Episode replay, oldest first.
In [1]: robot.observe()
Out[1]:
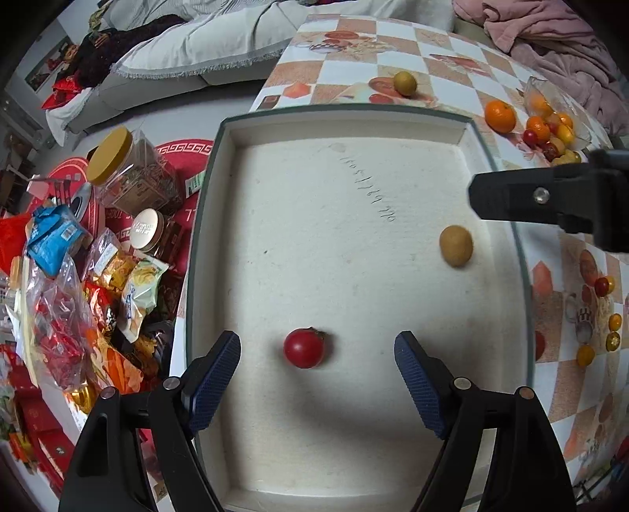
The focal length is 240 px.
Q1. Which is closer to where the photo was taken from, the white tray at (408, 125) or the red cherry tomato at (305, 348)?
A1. Should be the red cherry tomato.

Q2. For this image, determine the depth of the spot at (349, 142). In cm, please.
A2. Close to 17.9 centimeters.

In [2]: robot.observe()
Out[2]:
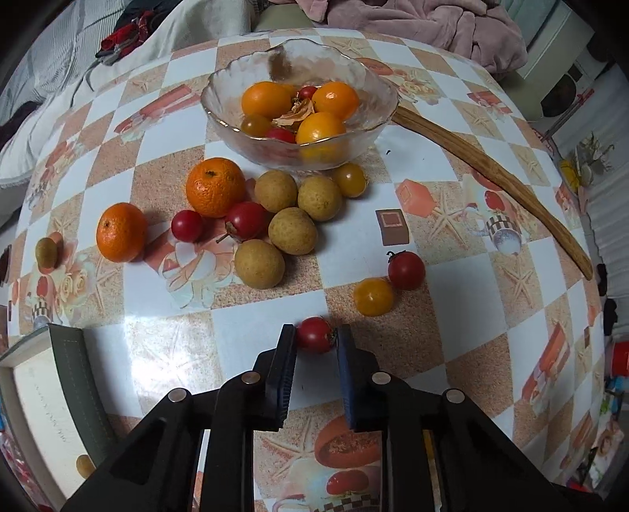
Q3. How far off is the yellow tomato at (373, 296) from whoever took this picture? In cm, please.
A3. Depth: 12.1 centimeters.

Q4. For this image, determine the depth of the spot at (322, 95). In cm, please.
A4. Maybe 14.0 centimeters.

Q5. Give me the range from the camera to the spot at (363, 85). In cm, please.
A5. Around 14.5 centimeters.

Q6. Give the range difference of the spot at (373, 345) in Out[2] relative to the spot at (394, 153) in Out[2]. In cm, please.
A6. That's about -3.8 centimeters.

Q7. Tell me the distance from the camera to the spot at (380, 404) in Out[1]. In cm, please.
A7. Looks like 13.1 centimeters.

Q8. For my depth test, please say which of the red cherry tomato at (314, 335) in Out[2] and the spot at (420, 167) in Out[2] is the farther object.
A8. The more distant is the spot at (420, 167) in Out[2].

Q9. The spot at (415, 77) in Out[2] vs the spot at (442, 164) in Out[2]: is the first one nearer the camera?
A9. No.

